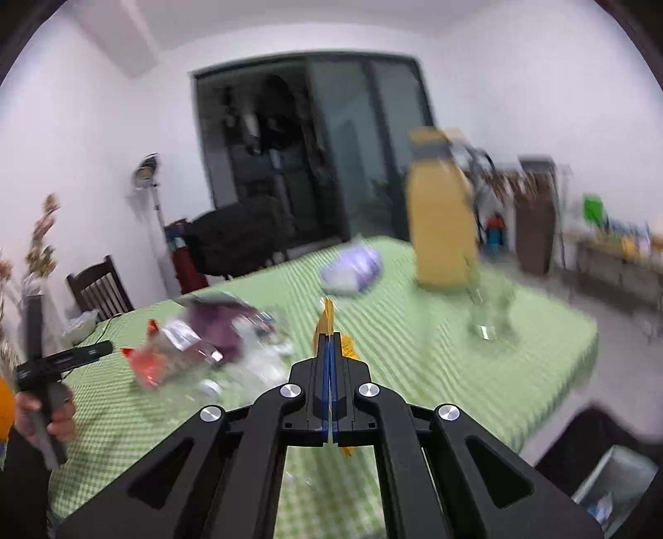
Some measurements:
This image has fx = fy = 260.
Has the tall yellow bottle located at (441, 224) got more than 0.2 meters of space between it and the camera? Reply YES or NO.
YES
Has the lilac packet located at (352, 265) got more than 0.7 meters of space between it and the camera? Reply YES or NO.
NO
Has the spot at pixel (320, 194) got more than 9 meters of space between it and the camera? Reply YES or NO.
NO
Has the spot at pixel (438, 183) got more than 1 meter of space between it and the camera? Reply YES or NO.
NO
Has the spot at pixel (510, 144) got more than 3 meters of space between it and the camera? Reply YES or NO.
NO
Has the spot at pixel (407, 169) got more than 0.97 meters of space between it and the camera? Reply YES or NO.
YES
